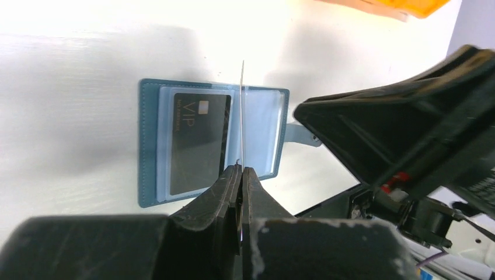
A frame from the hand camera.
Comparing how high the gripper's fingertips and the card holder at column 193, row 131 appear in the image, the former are lower.
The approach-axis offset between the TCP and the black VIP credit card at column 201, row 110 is 2.9 inches.
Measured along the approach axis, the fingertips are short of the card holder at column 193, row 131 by 2.3 inches.
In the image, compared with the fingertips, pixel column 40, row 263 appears lower.
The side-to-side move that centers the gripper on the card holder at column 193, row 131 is 1.7 inches left.
